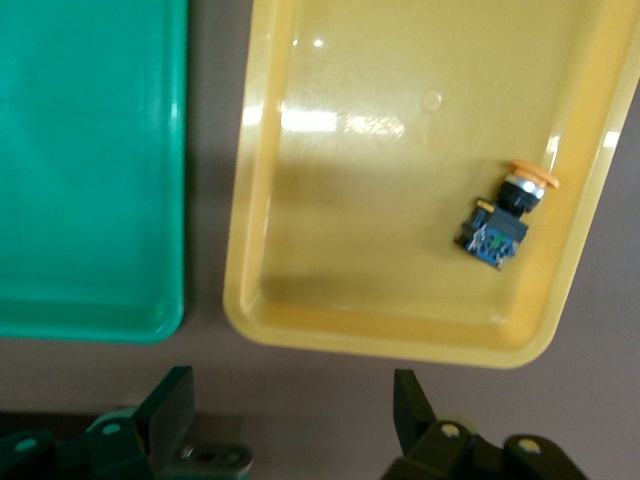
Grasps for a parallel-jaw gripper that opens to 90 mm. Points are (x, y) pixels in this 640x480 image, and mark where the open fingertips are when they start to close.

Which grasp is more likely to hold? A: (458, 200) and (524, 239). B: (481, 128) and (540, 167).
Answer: A

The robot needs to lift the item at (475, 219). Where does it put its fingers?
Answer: [[455, 196], [534, 230]]

